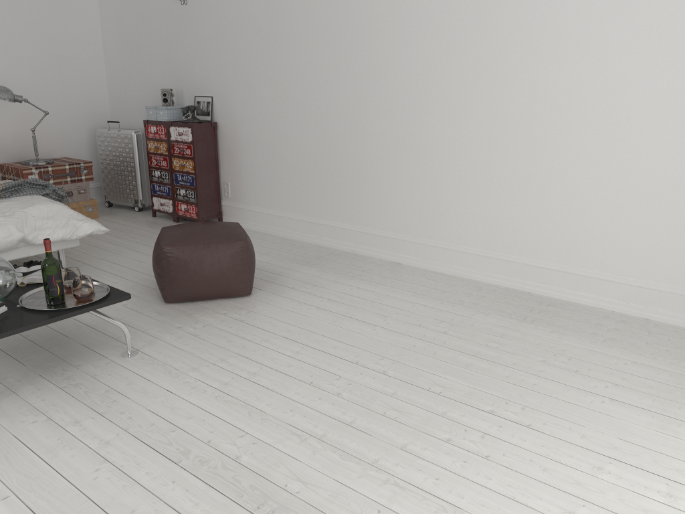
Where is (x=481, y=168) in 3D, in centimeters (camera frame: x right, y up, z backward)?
(90, 57, -383)

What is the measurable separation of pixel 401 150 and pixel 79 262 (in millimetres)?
2508

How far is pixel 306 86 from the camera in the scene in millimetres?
4609

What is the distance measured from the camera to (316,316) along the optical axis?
3.39 metres

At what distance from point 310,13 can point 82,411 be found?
327cm

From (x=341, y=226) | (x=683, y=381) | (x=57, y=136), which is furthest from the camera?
(x=57, y=136)

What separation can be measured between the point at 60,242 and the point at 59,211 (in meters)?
0.21

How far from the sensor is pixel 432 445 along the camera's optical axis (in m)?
2.20

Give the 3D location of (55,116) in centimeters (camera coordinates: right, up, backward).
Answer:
(-291, 143, -602)

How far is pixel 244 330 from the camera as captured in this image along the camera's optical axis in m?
3.21

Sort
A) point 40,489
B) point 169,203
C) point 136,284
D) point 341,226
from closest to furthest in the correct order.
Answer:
point 40,489 → point 136,284 → point 341,226 → point 169,203

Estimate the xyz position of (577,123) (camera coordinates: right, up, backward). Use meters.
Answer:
(1.34, 0.76, -3.39)

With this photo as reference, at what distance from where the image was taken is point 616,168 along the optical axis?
331 cm

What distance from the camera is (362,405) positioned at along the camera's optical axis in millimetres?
2474

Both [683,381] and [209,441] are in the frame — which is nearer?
[209,441]

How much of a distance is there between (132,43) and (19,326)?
4282 millimetres

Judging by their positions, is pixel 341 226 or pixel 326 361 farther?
pixel 341 226

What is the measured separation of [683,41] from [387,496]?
265cm

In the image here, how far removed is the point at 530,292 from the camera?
3.77m

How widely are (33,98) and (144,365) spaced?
420cm

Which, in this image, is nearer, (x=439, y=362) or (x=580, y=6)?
(x=439, y=362)

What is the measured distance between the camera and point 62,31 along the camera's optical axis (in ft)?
19.4

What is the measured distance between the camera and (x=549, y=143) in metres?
3.51
